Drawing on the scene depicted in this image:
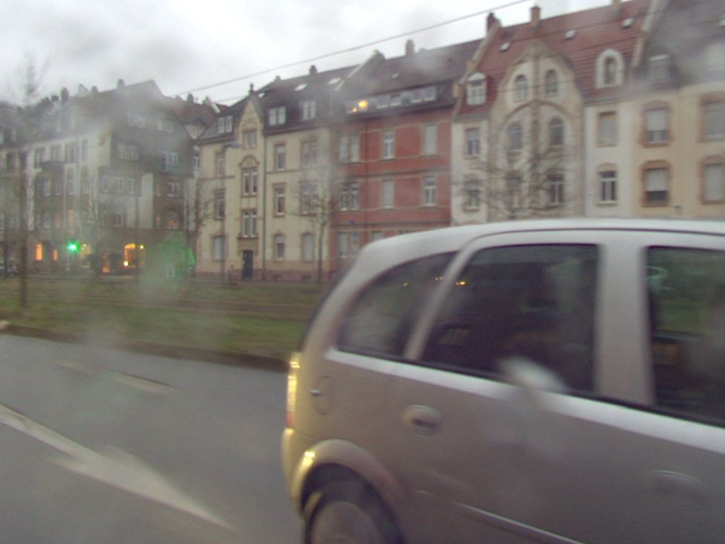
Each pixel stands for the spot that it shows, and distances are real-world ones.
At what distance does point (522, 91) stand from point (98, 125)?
162 feet

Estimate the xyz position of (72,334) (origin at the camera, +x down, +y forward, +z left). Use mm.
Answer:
(1010, 12121, 4845)

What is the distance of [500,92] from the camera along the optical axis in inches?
1721

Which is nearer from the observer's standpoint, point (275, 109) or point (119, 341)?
point (119, 341)

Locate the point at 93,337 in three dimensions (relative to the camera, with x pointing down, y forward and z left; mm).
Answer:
(1017, 11773, 4363)

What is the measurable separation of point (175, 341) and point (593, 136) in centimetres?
3474

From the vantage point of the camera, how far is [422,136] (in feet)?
157

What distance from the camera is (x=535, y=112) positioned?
42.2 m

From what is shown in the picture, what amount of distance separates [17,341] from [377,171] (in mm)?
40506

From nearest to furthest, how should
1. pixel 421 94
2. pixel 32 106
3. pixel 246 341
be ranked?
pixel 246 341
pixel 32 106
pixel 421 94

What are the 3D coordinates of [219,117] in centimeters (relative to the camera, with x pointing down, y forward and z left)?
(-1327, 6212, 1252)

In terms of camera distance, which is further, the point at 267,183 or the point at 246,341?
the point at 267,183

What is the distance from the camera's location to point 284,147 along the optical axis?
188ft

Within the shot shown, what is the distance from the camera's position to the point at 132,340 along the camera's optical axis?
11.0 meters

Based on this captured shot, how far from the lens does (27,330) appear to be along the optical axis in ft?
42.1

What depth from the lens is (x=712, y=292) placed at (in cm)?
196

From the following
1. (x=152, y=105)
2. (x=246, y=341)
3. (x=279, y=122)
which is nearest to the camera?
(x=246, y=341)

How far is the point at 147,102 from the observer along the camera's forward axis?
77.7 metres

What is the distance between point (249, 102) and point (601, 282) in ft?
195

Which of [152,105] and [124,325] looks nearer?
[124,325]

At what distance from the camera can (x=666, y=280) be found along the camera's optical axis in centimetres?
205

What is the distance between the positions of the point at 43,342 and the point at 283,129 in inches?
1857

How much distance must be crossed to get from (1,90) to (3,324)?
597 centimetres
